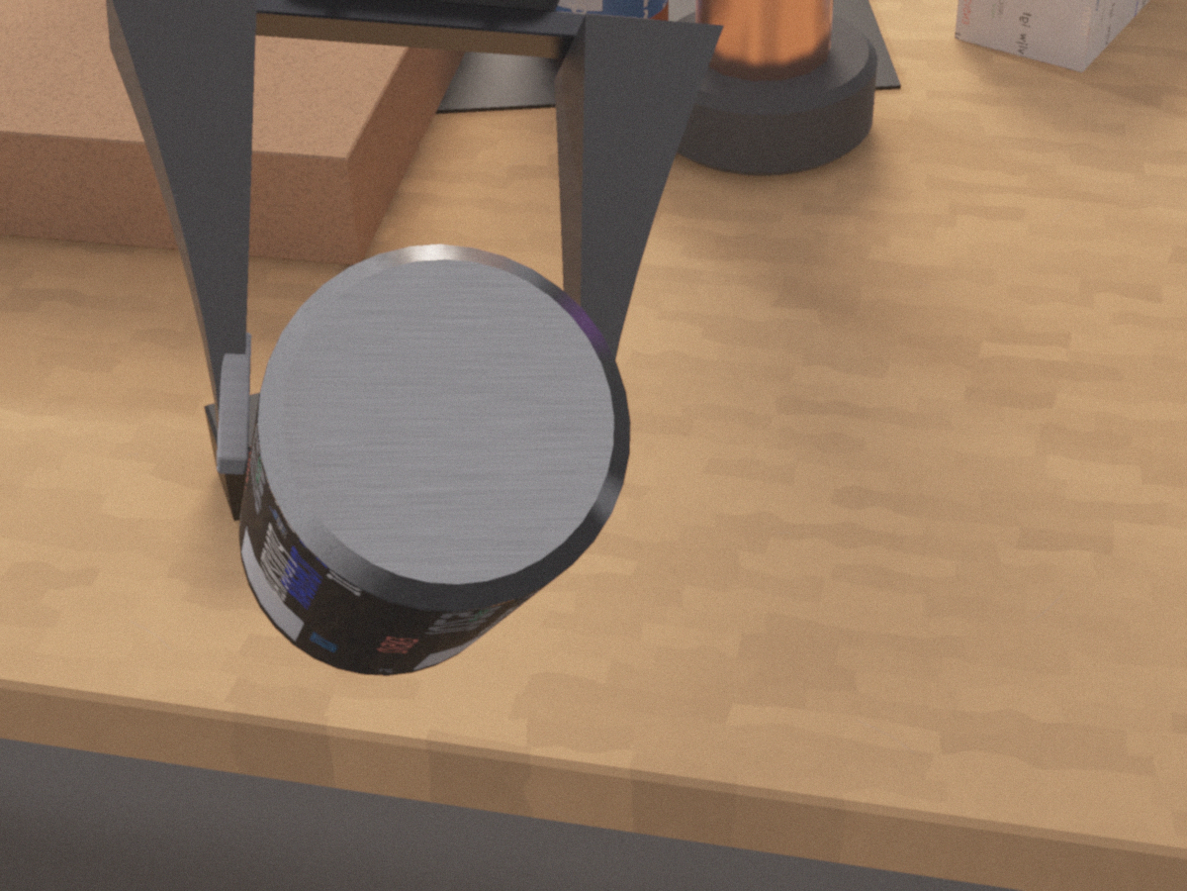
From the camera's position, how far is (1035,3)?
839 mm

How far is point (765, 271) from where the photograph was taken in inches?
28.85

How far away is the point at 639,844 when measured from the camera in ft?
4.908

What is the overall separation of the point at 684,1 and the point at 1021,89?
170 mm

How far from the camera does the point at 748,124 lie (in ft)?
2.505

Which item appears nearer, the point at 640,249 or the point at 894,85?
the point at 640,249

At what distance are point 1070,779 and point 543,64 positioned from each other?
450mm

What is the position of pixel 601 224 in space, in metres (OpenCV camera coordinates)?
(0.002, -0.046, 0.396)

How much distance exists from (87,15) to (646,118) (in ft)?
1.562

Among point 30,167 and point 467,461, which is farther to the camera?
point 30,167

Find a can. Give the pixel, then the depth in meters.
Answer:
(426, 456), 0.326 meters

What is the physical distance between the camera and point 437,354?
330 mm

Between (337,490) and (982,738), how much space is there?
0.286m

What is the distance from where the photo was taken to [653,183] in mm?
399

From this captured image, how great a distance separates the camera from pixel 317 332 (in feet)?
1.072

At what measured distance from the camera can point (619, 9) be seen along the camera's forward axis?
84.9 cm

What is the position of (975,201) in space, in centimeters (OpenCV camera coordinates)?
(15.5, -9.9, 76.7)

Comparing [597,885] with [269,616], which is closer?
[269,616]
